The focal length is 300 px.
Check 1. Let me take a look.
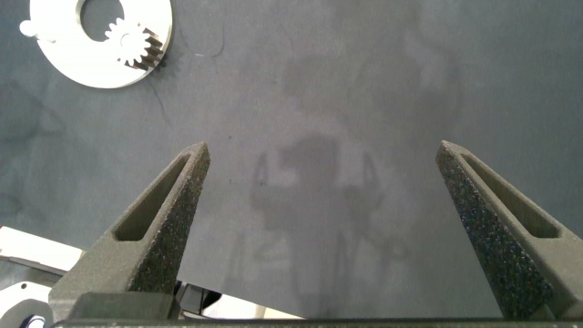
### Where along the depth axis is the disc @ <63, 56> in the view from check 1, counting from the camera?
0.290 m.

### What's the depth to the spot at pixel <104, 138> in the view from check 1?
0.307 m.

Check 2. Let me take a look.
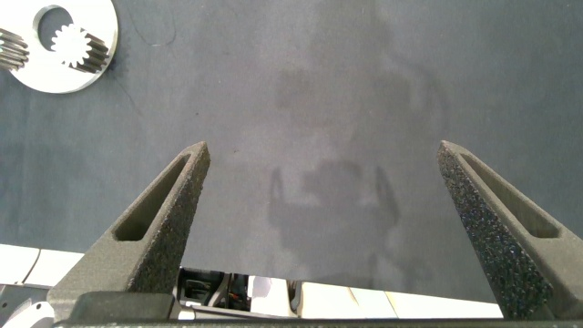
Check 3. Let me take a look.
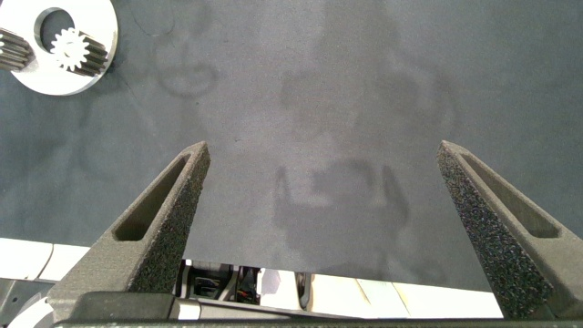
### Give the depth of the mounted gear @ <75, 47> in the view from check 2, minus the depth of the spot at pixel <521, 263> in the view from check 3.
0.212 m.

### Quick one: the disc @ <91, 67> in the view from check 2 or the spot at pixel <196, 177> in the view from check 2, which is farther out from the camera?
The disc @ <91, 67> in the view from check 2.

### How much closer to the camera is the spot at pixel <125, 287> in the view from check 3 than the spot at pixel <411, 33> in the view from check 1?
0.222 m.

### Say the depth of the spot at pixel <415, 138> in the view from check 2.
0.297 m.

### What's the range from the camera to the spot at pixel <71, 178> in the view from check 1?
0.312 m.

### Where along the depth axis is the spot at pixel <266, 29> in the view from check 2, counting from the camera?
0.306 m.

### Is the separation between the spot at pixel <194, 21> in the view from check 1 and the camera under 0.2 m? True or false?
False.

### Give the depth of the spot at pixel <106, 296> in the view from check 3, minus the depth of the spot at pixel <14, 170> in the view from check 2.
-0.273 m.

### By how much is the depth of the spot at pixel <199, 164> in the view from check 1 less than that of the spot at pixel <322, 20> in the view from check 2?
0.187 m.

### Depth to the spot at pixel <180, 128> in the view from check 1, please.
0.303 m.

